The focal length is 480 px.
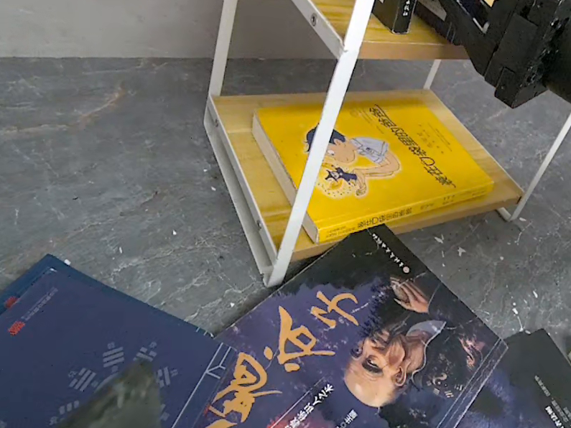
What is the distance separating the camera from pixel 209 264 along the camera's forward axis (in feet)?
1.370

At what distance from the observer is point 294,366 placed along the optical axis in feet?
1.127

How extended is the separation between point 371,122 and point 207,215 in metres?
0.183

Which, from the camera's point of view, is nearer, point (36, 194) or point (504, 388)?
point (504, 388)

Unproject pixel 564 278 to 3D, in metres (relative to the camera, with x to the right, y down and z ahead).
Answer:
(0.291, 0.066, 0.471)

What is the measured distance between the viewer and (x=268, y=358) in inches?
13.66

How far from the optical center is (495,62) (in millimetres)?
243

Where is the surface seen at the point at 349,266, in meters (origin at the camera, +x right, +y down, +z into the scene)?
(0.054, 0.037, 0.394)

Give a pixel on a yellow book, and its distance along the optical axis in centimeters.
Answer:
[368,161], 45.6 centimeters

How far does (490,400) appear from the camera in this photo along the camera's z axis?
0.354m

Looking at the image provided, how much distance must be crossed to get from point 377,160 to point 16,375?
0.294 metres

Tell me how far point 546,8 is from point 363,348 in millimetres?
243

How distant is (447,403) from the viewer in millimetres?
331

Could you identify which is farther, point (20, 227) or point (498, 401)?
point (20, 227)

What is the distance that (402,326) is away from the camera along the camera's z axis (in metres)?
0.368

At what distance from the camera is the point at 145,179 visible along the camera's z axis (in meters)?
0.468

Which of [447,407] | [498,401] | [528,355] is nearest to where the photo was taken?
[447,407]

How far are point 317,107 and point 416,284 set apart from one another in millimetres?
197
